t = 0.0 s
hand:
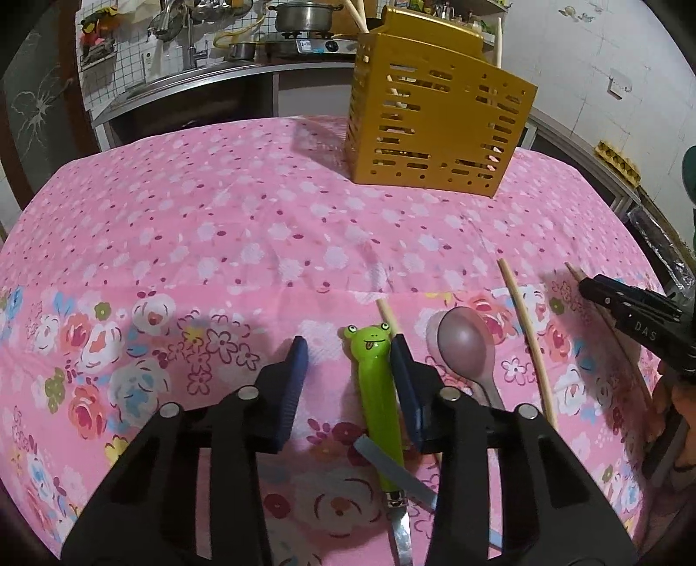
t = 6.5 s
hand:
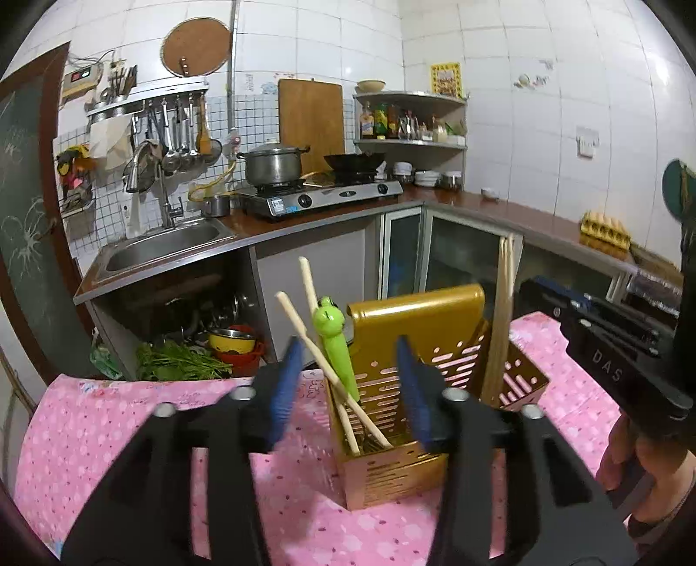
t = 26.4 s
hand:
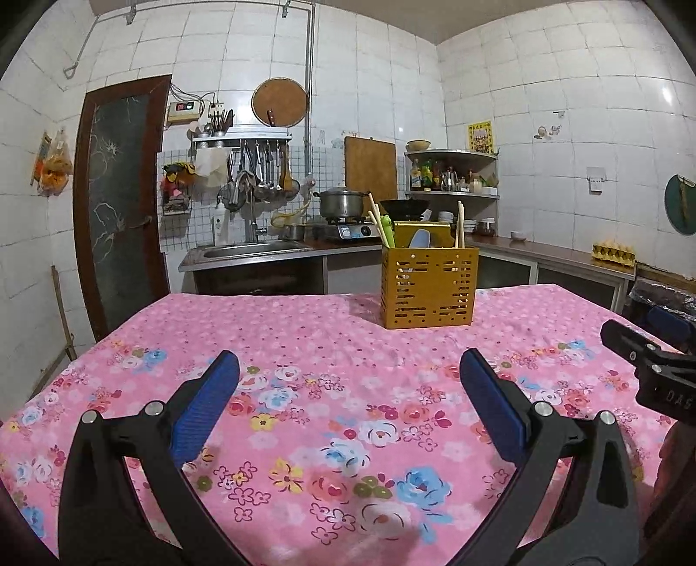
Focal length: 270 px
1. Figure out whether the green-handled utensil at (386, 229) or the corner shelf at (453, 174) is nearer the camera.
The green-handled utensil sits closer.
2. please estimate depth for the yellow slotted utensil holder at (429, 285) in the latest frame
The yellow slotted utensil holder at (429, 285) in the latest frame sits about 0.41 metres away.
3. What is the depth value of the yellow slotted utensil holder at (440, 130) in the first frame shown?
The camera is 0.19 metres from the yellow slotted utensil holder at (440, 130) in the first frame shown.
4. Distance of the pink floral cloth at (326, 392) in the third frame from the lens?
Looks like 0.27 metres.
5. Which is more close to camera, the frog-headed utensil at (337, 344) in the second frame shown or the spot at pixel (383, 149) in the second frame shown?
The frog-headed utensil at (337, 344) in the second frame shown is closer.
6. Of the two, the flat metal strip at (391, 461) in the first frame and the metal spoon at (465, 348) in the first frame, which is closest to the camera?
The flat metal strip, it seems.
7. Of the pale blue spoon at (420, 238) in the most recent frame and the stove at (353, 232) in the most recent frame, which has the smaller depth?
The pale blue spoon is in front.
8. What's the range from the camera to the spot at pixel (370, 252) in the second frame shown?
The spot at pixel (370, 252) in the second frame shown sits about 1.27 metres away.
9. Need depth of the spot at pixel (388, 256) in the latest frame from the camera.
Close to 0.40 metres.
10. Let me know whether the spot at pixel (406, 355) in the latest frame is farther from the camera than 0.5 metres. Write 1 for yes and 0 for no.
0
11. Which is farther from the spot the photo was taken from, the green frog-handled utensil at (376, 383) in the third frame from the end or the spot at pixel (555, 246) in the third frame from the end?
I think the spot at pixel (555, 246) in the third frame from the end.
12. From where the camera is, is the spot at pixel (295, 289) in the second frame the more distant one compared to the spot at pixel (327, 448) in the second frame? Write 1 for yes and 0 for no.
1
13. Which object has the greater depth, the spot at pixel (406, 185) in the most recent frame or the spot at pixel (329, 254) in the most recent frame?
The spot at pixel (406, 185) in the most recent frame is deeper.
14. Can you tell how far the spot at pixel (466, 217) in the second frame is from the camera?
Looks like 1.16 metres.
